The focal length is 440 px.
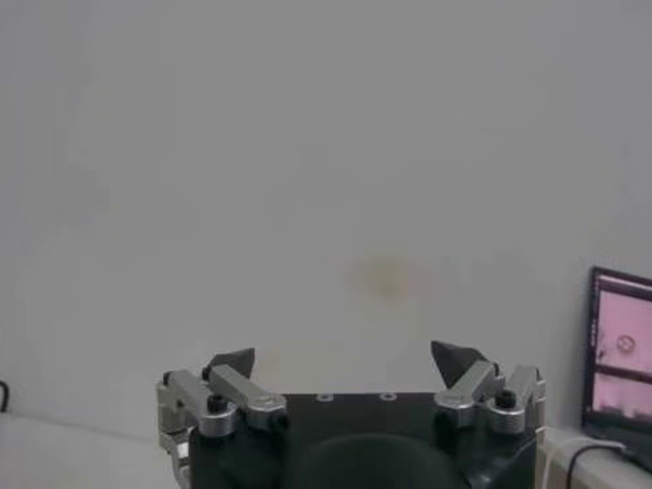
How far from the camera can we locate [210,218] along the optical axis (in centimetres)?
68.0

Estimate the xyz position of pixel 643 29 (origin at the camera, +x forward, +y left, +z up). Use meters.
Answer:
(0.742, -0.539, 0.363)

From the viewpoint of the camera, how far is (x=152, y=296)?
0.669 metres

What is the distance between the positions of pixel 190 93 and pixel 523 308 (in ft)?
2.084

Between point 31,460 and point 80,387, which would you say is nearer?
point 31,460

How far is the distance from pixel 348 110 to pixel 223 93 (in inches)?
7.82

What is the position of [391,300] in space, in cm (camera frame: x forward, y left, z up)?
(69.1, -10.3, -8.9)

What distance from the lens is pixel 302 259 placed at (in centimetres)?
68.4

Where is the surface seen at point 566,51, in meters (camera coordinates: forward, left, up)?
(0.729, -0.401, 0.322)

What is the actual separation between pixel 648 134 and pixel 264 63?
653mm

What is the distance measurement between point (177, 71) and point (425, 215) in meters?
0.456

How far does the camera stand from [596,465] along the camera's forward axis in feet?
1.641

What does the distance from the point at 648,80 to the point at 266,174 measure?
26.20 inches

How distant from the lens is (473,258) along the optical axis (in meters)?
0.704

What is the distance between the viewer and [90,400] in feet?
2.145

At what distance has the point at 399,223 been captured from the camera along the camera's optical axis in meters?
0.697

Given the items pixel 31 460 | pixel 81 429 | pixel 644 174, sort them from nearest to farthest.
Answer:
pixel 31 460, pixel 81 429, pixel 644 174

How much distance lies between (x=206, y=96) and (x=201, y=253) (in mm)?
247

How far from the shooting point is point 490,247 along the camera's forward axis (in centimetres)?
70.7

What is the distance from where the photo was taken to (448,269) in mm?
700

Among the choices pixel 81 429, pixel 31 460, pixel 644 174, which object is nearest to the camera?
pixel 31 460

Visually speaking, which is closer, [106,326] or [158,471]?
[158,471]

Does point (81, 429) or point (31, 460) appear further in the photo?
point (81, 429)
